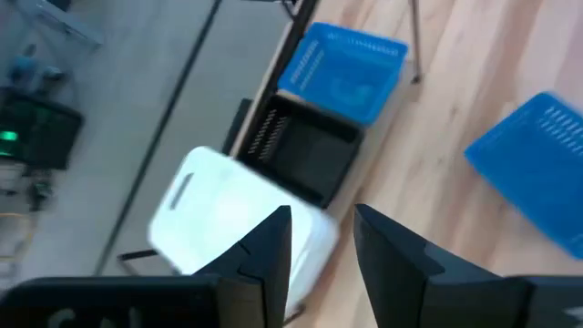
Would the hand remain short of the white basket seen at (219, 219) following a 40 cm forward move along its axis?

No.

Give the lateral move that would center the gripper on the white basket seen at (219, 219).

10.6 cm to the left.

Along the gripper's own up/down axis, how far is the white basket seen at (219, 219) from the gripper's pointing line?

13.5 cm down.

